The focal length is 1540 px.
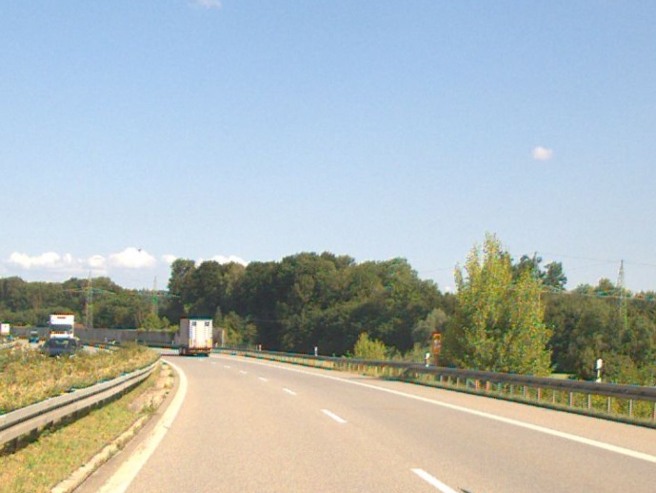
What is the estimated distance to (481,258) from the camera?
69589 mm

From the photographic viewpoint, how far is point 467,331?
2656 inches

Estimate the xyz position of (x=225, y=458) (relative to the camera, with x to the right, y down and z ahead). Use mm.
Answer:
(-1401, 2748, 20851)

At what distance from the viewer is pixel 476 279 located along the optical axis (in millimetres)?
68144

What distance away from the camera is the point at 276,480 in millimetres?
17370

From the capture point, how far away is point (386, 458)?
21.0 metres

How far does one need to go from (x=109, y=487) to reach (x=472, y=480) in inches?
165

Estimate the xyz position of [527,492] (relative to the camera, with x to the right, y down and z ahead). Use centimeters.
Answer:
(212, 249, 1625)

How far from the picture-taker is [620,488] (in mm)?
16819

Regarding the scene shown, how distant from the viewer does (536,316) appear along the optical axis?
69.7 metres

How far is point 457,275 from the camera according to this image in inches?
2731

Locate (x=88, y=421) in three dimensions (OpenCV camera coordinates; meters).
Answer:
(-4.16, 2.89, 26.41)

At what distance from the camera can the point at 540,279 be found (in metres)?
68.2
